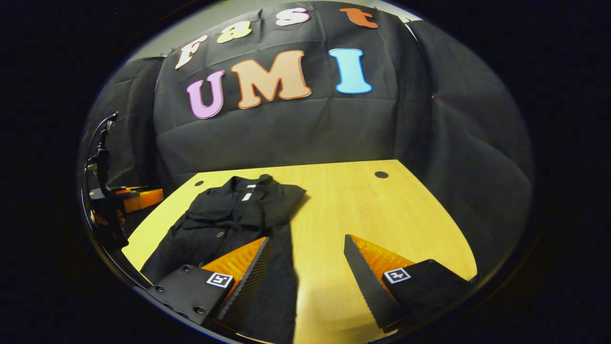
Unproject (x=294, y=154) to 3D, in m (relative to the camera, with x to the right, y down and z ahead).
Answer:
(-0.039, -0.181, 0.759)

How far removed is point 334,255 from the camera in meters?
0.29

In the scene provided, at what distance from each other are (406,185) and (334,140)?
15.60 inches

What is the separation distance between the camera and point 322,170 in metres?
0.66

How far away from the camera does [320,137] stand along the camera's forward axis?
700 mm

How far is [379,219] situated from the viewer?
361 millimetres

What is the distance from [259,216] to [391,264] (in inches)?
14.35

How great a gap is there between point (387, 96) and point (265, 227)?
30.76 inches

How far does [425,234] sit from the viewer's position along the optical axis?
28.0 centimetres

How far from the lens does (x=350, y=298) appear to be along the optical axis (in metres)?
0.19

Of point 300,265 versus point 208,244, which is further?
point 208,244

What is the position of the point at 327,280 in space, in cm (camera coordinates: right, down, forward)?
(4.4, 19.0, 23.3)

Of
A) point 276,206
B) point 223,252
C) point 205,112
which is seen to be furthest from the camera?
point 205,112

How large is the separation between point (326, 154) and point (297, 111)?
0.27 metres

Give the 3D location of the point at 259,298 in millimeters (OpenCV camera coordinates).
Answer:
(-73, 217, 196)

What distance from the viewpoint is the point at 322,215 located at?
0.41 metres

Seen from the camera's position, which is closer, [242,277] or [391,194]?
[242,277]

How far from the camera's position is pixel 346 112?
2.026ft

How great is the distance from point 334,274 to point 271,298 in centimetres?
12.5

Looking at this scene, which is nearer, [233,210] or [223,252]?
[223,252]

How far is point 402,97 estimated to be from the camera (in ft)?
1.73

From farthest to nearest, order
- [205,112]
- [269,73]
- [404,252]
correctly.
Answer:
[205,112] → [269,73] → [404,252]

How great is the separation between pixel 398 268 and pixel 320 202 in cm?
38.8
